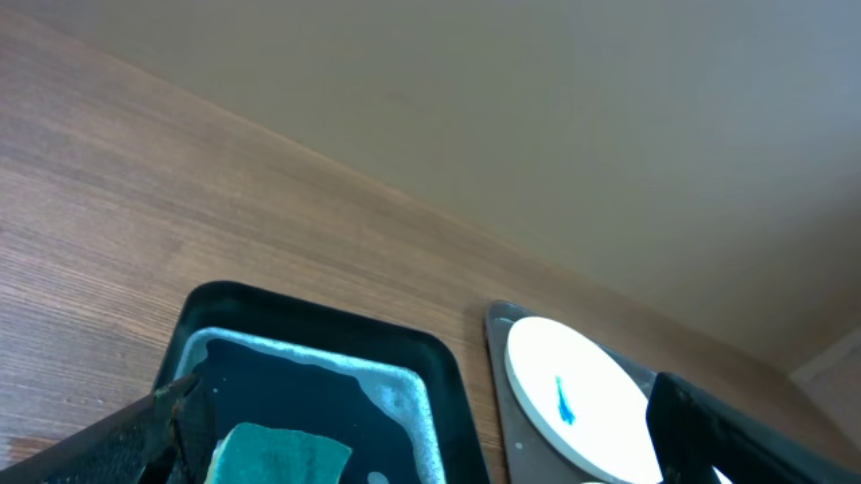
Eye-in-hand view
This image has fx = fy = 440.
Point to any tray, then give the depth in centimetres.
<501, 336>, 45 cm
